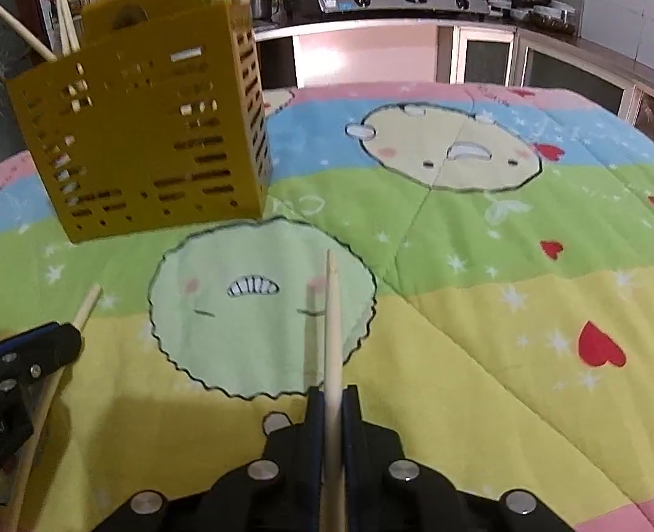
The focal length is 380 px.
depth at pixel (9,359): 4.2 in
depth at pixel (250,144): 8.1 in
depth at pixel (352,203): 8.9 in
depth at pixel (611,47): 46.5 in
